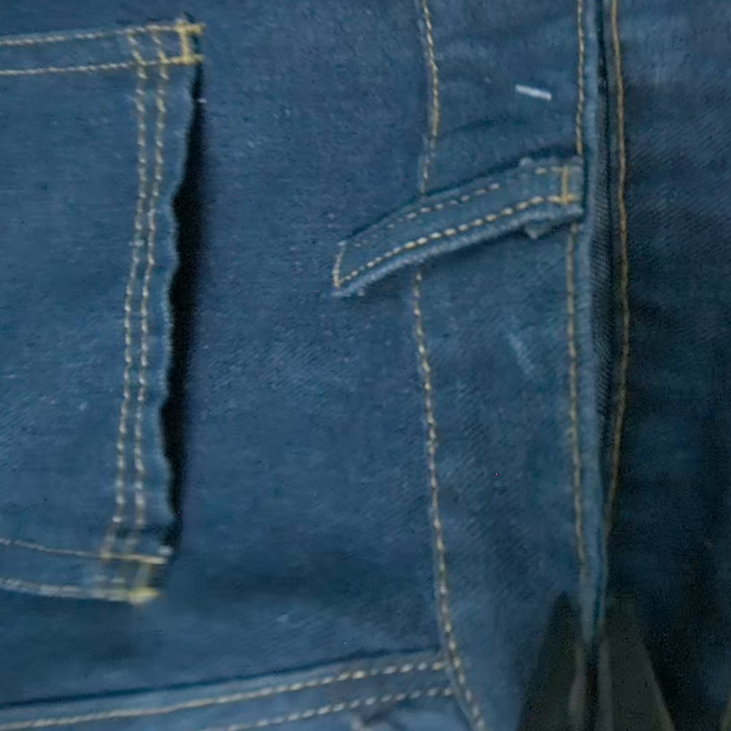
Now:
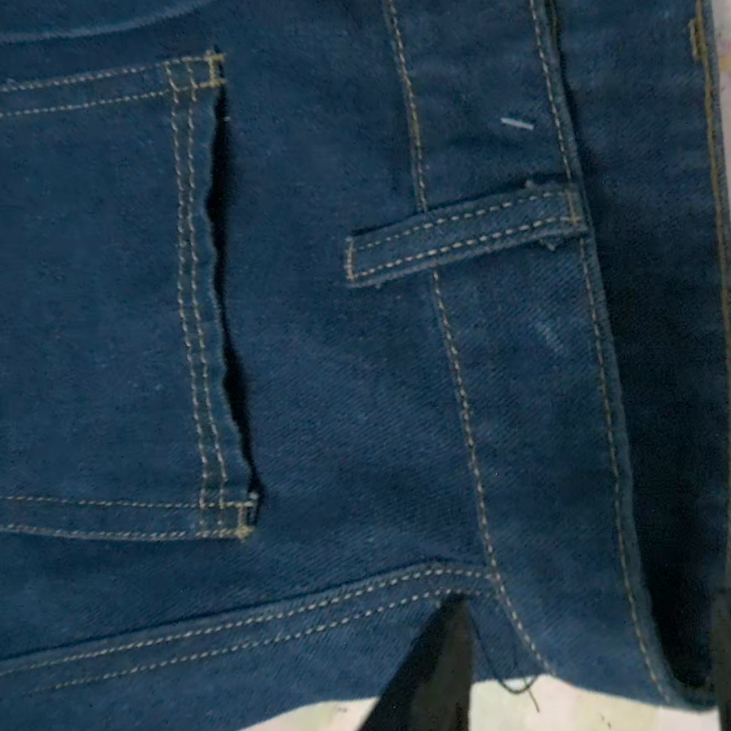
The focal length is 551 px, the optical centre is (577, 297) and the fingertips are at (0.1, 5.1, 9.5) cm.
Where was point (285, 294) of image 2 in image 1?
[272, 309]
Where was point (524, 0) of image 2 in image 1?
out of view
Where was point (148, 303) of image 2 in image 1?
[90, 307]
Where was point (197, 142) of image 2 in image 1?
[169, 128]
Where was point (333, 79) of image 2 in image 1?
[354, 65]
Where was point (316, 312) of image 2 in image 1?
[302, 329]
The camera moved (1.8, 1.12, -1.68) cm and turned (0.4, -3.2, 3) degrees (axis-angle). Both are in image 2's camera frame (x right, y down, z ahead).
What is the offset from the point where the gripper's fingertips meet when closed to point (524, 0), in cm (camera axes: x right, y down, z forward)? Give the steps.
Match in image 1: out of view, so can't triangulate
Depth ≈ 13.9 cm
Right of the camera ≈ -1.3 cm
Down from the camera ≈ -7.0 cm
Offset = (right, down, depth) − fingertips = (-1.3, -7.0, 13.9) − (0.1, 5.1, 9.5) = (-1.4, -12.1, 4.4) cm
Between the fingers? no
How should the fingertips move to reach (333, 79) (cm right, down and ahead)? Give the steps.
Match in image 1: (354, 65)
Lens distortion: small
Without the rotation = (354, 65) rotated by (-0.4, 3.2, -3) degrees = (378, 85)
Shift in x = 378 − 333 = 45 px
Pixels from centre = 378 − 577 = -199 px
Depth = (focal length × move right − pixels from centre × move ahead) / shift = (551 × 1.8 − (-199) × (-1.68)) / 45 = (991.8 − 334.32) / 45 = 657.48 / 45 = 14.6 cm
Right of the camera ≈ -6.5 cm
Down from the camera ≈ -5.4 cm
Offset = (right, down, depth) − fingertips = (-6.5, -5.4, 14.6) − (0.1, 5.1, 9.5) = (-6.6, -10.5, 5.1) cm
Between the fingers? no
